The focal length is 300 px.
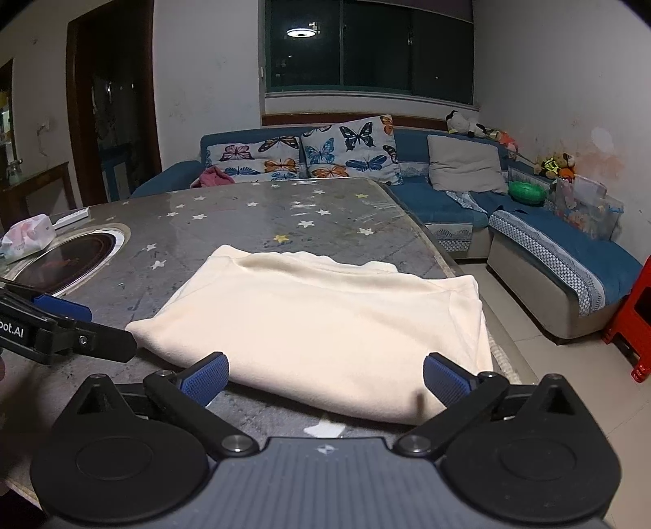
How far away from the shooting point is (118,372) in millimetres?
192

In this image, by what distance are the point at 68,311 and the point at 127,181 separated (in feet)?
12.341

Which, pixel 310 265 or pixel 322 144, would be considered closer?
pixel 310 265

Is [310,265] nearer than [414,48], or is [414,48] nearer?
[310,265]

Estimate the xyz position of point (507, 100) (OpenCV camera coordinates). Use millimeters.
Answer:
(1607, -1610, 1958)

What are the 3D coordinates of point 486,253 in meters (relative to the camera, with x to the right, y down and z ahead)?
(0.929, -0.163, 1.573)

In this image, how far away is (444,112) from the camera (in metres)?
2.346

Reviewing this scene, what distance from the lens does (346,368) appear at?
178mm

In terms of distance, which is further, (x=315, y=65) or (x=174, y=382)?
(x=315, y=65)

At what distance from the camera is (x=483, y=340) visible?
0.664ft

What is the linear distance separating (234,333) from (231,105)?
6.982 feet

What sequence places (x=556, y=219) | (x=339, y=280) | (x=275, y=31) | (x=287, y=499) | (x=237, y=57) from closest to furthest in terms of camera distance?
(x=287, y=499) < (x=339, y=280) < (x=556, y=219) < (x=237, y=57) < (x=275, y=31)

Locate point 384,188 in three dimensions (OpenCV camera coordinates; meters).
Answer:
(0.119, -0.193, 0.598)

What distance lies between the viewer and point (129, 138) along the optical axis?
294.9cm

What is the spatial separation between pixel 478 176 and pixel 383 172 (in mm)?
704

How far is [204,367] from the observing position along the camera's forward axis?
0.105 m

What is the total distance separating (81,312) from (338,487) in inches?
10.31

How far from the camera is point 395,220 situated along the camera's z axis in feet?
1.471

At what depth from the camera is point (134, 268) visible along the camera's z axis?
332 mm

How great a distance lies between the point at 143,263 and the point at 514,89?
9.449 feet

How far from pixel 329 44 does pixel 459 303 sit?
2.928 meters

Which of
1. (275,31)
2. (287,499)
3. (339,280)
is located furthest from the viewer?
(275,31)

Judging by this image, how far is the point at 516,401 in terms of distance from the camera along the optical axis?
77 millimetres
